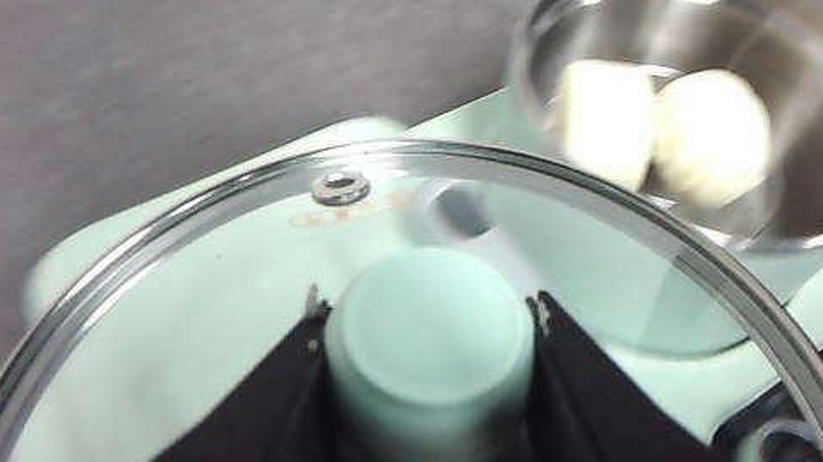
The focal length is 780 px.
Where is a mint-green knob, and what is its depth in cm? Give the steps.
Pixel: (428, 337)
Endpoints: (329, 362), (531, 362)
Size in the image = 531 - 329 = 202 px
Real size ≈ 2.7 cm
Distance from the camera = focal length * real size / size in the image = 780 * 2.7 / 202 = 10.4 cm
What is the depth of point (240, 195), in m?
0.166
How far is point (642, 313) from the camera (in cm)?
30.8
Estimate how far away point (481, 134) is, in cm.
40.1
